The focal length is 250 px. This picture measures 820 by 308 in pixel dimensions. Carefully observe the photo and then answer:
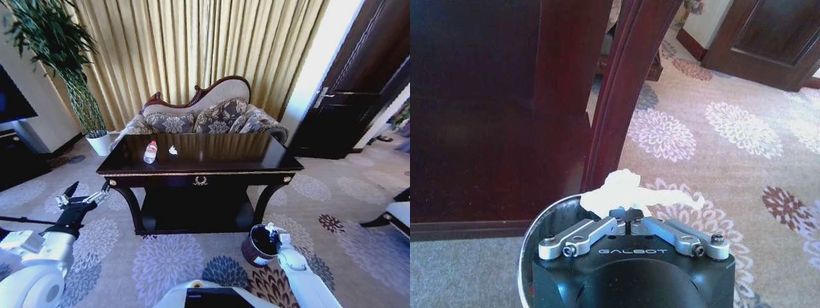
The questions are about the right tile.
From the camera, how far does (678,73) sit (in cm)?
152.7

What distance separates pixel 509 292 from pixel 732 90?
1.602 metres

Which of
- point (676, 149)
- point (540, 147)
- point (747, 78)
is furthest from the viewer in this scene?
point (747, 78)

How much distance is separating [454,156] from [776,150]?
1.320 m

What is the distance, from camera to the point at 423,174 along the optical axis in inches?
21.65

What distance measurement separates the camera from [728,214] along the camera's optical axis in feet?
2.707

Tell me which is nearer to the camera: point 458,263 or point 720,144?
point 458,263

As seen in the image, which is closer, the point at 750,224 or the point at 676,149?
the point at 750,224

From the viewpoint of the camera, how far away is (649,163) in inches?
34.92

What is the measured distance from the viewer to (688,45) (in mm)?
1910

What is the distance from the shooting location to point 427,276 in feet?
1.565

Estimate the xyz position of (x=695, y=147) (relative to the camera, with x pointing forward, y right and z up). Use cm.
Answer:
(103.6, 34.1, 3.4)

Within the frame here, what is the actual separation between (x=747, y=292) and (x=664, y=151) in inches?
19.97

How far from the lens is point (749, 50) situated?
1676 mm

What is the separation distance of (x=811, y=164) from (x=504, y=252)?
1387 mm

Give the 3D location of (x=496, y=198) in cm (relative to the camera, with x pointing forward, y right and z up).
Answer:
(55.9, -26.2, -9.7)

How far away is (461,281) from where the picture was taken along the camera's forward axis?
483 mm

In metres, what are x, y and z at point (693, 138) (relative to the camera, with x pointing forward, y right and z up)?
(1.078, 0.347, 0.073)

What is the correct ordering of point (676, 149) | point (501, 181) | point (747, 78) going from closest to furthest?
point (501, 181) < point (676, 149) < point (747, 78)

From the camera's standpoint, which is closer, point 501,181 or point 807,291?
point 501,181

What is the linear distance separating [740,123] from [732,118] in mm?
50

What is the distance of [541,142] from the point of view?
0.713 m

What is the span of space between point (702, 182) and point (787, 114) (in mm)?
1091
